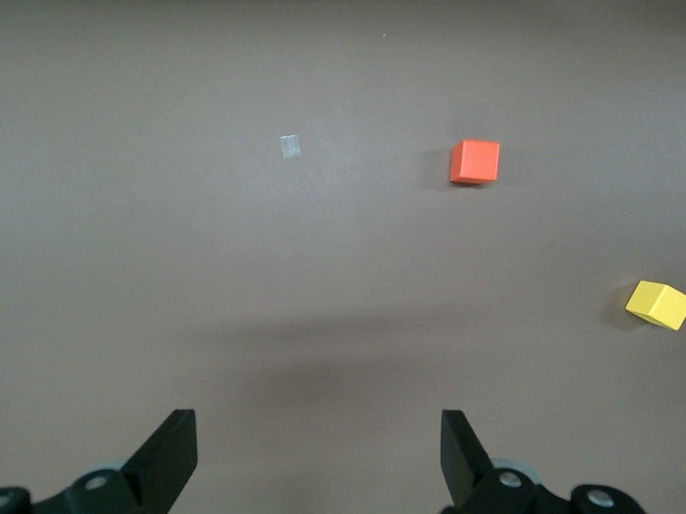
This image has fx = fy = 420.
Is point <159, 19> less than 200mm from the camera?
no
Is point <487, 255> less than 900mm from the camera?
yes
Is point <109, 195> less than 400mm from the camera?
no
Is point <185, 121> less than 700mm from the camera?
yes
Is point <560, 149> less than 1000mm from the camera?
yes
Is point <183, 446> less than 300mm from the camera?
yes
